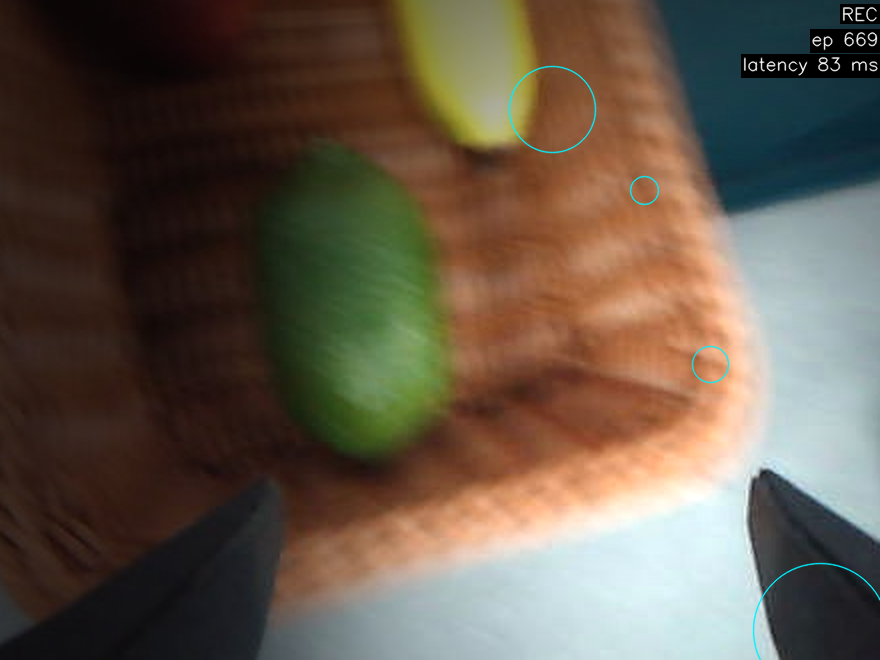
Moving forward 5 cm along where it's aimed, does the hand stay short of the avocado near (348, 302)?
Yes
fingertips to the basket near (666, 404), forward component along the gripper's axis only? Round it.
12 cm
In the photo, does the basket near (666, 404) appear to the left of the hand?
No
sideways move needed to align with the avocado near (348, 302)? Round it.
Left 4 cm
